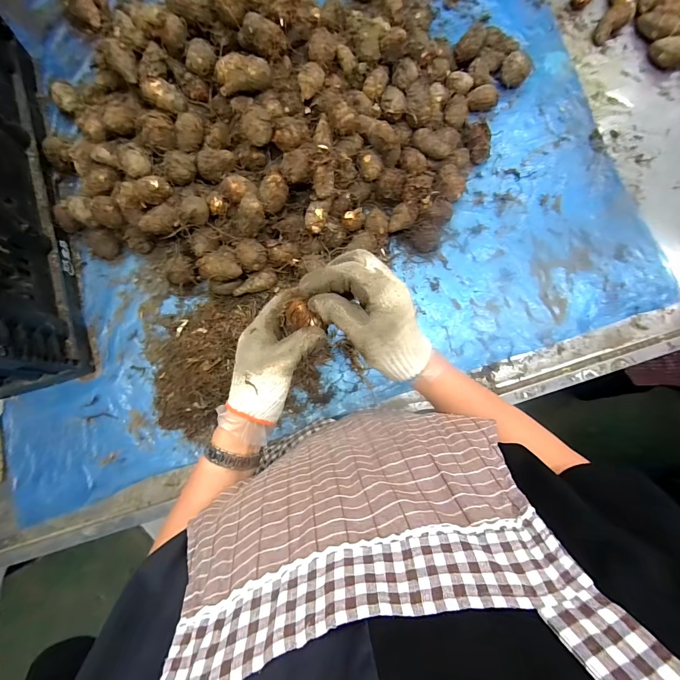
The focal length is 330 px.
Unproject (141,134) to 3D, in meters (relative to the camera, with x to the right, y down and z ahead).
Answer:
(-0.285, -0.294, 0.478)

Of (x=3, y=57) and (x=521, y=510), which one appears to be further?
(x=3, y=57)

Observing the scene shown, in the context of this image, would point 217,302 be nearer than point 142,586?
No

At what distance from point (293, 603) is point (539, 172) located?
705mm

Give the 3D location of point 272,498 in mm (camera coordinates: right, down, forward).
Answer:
(-52, 123, 258)

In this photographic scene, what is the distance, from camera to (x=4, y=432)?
1.694 feet

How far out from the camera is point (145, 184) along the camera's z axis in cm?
46.7

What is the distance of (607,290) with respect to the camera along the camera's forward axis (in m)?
0.561

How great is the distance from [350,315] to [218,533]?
0.200 metres

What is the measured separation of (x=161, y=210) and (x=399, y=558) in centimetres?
52.3

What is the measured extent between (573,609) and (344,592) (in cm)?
11.2

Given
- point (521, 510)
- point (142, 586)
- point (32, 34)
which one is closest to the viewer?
point (521, 510)

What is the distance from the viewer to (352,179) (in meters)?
0.535

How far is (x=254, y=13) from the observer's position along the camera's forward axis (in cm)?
44.9

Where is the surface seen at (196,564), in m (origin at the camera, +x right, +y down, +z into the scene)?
(-0.100, 0.156, 0.231)

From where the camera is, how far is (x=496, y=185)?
58.7cm

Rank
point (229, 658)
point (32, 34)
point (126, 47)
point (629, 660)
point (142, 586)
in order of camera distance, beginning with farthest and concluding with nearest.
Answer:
1. point (32, 34)
2. point (126, 47)
3. point (142, 586)
4. point (229, 658)
5. point (629, 660)

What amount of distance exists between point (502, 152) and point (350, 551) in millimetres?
659

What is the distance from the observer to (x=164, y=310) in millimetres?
547

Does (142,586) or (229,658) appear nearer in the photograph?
(229,658)

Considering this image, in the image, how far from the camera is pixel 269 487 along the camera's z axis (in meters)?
0.273

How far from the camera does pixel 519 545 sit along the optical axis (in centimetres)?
19.0

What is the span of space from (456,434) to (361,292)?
0.483 ft
